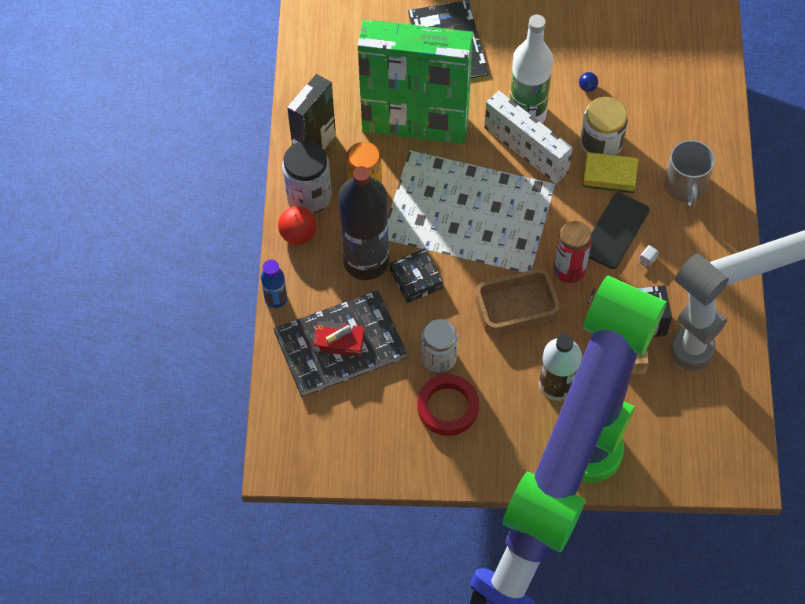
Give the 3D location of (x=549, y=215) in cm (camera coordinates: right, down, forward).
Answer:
(28.5, -16.7, 317.2)

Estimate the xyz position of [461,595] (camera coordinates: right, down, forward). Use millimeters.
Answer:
(128, 635, 3529)

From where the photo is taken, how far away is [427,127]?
10.547ft

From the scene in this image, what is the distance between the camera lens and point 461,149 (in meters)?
3.244

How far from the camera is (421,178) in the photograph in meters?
3.213

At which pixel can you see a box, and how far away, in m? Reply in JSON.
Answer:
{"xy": [414, 80], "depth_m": 3.083}

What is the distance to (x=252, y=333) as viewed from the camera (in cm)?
382.9

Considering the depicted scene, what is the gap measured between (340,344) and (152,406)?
893 mm

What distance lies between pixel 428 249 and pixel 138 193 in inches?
44.38

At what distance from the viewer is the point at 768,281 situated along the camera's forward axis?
3.881 meters

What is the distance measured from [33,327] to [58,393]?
18.7 centimetres

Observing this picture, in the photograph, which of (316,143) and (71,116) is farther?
(71,116)

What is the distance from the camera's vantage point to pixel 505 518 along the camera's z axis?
2477 millimetres

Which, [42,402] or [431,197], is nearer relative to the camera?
[431,197]

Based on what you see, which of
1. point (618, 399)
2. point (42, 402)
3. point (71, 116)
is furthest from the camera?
point (71, 116)

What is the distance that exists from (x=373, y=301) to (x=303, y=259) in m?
0.171

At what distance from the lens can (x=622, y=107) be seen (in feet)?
10.375

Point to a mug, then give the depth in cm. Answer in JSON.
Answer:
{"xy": [689, 171], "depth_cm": 321.1}

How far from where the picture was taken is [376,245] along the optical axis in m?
3.003
